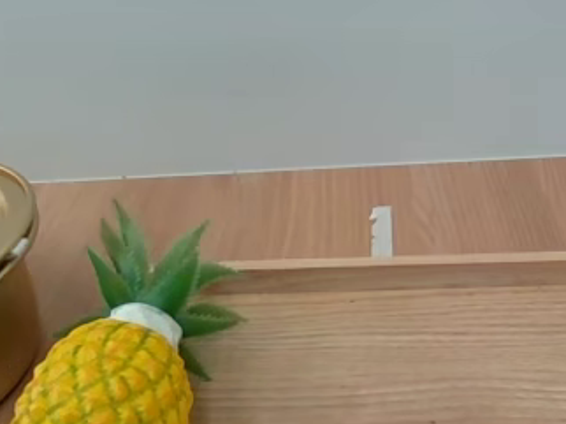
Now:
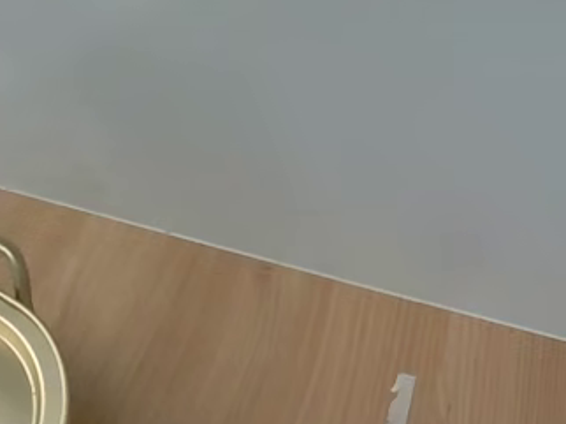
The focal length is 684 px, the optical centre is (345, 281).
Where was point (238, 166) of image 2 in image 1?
[171, 54]
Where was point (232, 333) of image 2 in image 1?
[202, 220]
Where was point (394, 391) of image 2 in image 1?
[373, 218]
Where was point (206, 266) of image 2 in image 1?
[166, 190]
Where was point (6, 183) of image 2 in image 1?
out of view
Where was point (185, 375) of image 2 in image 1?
[161, 254]
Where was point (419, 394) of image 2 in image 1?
[398, 215]
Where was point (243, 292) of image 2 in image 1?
[206, 196]
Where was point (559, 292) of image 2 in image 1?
[497, 92]
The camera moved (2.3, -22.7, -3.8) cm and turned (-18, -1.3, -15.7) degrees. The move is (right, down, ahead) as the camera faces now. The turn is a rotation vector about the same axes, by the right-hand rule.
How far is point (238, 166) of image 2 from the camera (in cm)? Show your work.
Same point in image 1: (171, 54)
Lens distortion: small
With the camera's turn undone = (171, 54) rotated by (18, 1.3, 15.7) degrees = (269, -266)
Shift in y = -266 - 166 = -432 px
Pixels from centre = -266 - 281 = -547 px
Depth = (focal length * move down - pixels from centre * move ahead) / shift = (684 * (-22.7) - (-547) * (-3.8)) / (-432) = (-15526.8 - 2078.6) / (-432) = -17605.4 / (-432) = 40.8 cm
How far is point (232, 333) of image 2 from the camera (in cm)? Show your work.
Same point in image 1: (202, 220)
Lens distortion: small
With the camera's turn undone = (202, 220) rotated by (18, 1.3, 15.7) degrees = (261, -46)
Shift in y = -46 - 333 = -379 px
Pixels from centre = -46 - 281 = -327 px
Depth = (focal length * move down - pixels from centre * move ahead) / shift = (684 * (-22.7) - (-327) * (-3.8)) / (-379) = (-15526.8 - 1242.6) / (-379) = -16769.4 / (-379) = 44.2 cm
